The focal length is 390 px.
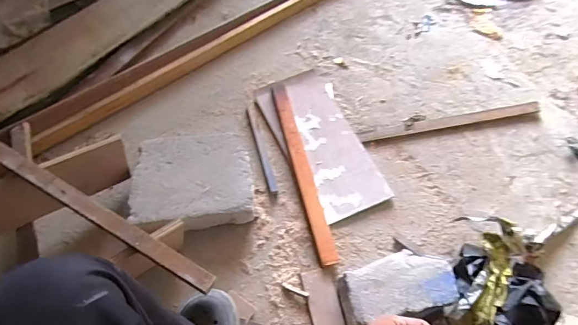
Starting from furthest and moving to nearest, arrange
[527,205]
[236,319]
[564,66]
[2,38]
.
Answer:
[564,66] → [2,38] → [527,205] → [236,319]

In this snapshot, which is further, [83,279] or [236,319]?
[236,319]

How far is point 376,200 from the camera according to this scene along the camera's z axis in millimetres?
871

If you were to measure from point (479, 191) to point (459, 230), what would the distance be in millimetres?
118

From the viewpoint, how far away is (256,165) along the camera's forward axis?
906 mm

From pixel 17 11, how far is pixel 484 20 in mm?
1374

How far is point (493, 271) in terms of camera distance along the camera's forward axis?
743 millimetres

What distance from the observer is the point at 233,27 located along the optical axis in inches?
45.49

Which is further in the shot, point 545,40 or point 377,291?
point 545,40

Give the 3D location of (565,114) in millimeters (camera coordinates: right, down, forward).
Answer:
(718, -122, 1052)

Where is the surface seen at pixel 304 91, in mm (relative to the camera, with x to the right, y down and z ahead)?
(38, -180, 1021)

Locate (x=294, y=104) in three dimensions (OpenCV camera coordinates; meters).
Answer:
(0.012, -0.141, 0.985)

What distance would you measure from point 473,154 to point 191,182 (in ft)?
2.20

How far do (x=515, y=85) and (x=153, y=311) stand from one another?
1.08 metres

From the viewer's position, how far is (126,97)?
97.7 centimetres

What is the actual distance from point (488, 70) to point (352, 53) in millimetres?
377

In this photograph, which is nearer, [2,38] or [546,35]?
[2,38]

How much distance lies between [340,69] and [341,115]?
17.8 cm

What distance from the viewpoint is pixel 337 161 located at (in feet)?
3.02

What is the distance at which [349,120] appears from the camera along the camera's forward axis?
1002 mm

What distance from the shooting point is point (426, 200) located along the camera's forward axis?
89.6cm

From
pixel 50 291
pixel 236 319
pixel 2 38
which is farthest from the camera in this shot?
pixel 2 38

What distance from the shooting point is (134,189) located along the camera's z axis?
0.79 metres
